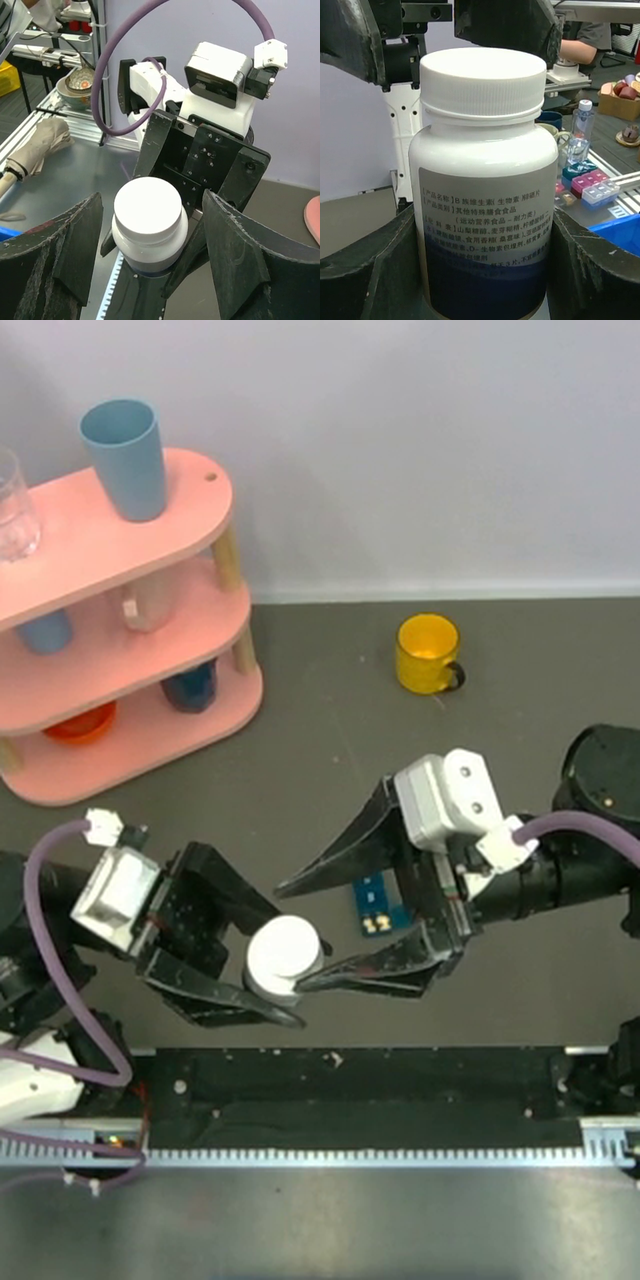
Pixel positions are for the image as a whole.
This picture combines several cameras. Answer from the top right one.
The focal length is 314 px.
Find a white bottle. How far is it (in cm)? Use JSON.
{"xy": [481, 190], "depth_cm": 8.7}
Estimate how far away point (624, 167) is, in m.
2.274
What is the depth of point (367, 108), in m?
0.759
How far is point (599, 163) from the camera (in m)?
0.840
